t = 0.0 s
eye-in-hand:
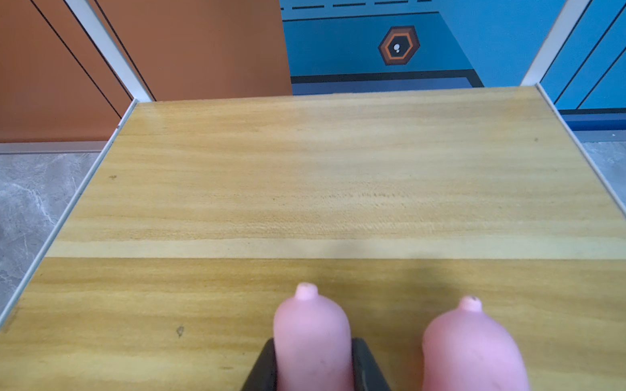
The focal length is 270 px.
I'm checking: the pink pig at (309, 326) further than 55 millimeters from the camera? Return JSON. {"value": true}
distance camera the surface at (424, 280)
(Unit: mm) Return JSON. {"value_mm": 118}
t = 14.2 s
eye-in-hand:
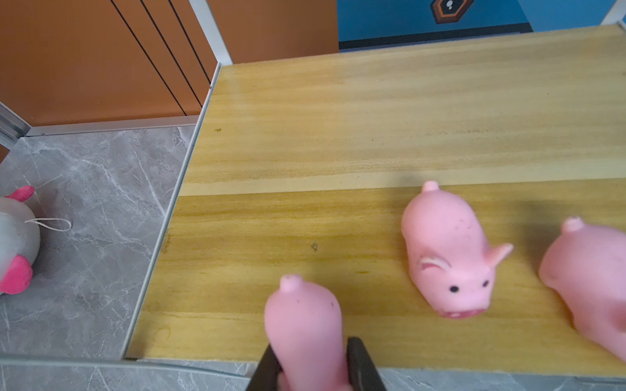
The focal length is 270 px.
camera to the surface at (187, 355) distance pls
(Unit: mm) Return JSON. {"value_mm": 117}
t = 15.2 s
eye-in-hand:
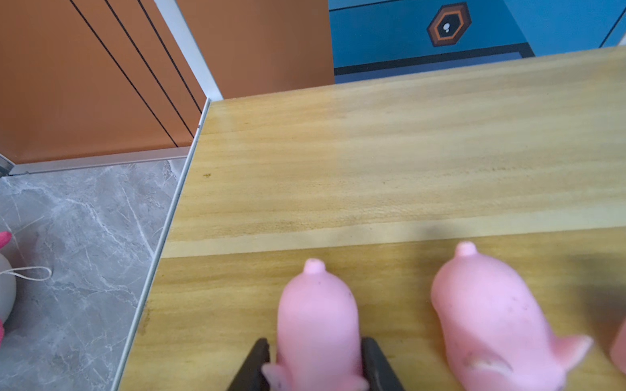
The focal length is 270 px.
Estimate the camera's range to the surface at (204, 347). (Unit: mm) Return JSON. {"value_mm": 111}
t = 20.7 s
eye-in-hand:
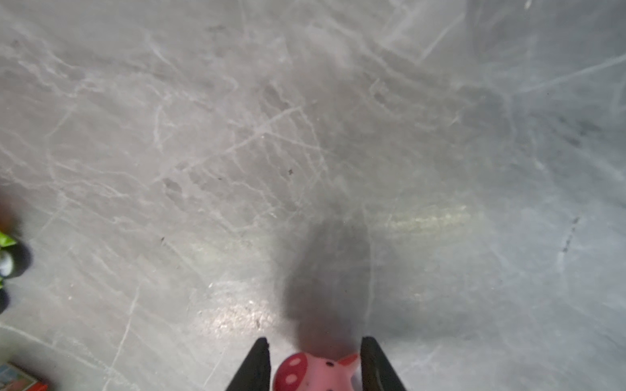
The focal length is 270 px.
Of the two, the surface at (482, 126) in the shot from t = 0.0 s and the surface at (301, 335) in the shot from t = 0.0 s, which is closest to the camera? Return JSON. {"value": "surface at (301, 335) in the shot from t = 0.0 s"}
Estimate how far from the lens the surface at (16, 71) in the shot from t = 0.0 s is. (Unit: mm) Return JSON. {"value_mm": 374}
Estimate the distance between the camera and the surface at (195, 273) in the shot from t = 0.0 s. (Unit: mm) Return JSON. {"value_mm": 128}
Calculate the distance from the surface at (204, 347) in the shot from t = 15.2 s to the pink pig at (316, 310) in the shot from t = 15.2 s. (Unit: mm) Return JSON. {"value_mm": 58}
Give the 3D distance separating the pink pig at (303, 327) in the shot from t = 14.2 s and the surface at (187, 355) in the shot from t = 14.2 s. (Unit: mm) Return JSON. {"value_mm": 69}
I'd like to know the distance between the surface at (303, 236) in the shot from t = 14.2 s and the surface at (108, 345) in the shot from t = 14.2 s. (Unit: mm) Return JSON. {"value_mm": 286}
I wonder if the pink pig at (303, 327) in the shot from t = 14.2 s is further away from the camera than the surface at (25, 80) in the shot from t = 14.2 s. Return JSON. {"value": false}
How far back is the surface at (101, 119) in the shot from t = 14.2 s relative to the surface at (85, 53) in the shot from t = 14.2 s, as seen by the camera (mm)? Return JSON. {"value_mm": 106}
